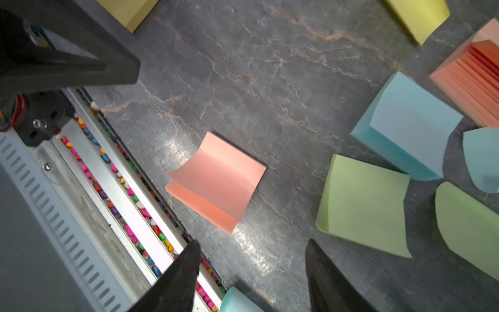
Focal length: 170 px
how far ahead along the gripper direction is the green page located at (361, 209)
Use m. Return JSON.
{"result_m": 0.074}
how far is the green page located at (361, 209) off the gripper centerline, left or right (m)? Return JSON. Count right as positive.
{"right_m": 0.112}
